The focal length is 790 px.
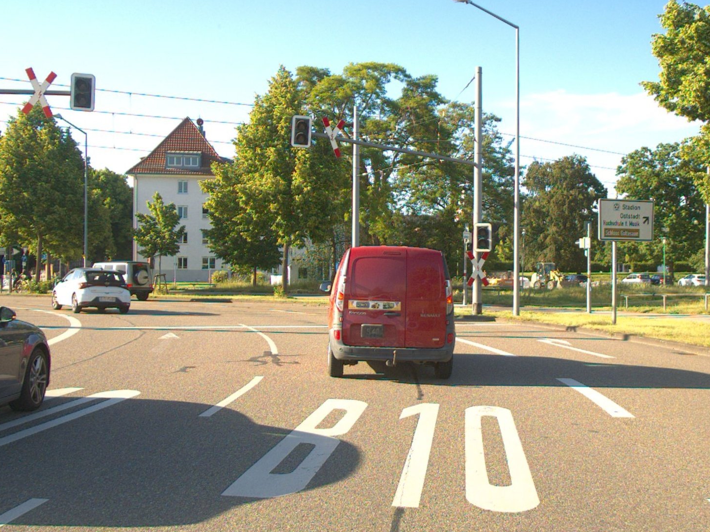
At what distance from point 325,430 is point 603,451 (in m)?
2.48

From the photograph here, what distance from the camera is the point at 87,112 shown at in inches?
892

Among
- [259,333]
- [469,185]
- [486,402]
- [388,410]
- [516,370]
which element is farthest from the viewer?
[469,185]

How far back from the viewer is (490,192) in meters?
53.8

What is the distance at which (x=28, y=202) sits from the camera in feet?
161

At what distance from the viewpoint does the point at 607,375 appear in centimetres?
1147

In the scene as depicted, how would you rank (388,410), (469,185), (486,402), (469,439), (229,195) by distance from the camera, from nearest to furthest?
(469,439) < (388,410) < (486,402) < (229,195) < (469,185)

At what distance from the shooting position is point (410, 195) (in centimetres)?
5596

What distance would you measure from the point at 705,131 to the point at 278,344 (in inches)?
444

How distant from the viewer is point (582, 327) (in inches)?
837

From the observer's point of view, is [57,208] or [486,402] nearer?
[486,402]

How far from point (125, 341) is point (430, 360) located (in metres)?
7.78

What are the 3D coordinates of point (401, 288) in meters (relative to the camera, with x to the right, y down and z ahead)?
(0.61, 0.28, 10.28)

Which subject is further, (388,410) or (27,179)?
(27,179)

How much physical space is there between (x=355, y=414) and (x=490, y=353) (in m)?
6.68

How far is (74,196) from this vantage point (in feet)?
167

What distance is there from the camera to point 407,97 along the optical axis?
151 feet

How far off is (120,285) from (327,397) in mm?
18380

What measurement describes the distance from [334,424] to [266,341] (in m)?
8.78

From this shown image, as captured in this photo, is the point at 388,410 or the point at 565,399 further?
the point at 565,399

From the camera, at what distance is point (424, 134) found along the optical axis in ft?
153

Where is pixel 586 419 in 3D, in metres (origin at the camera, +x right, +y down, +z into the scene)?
(2.39, 1.51, 8.10)

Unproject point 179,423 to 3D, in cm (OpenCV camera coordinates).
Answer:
(-167, 143, 761)
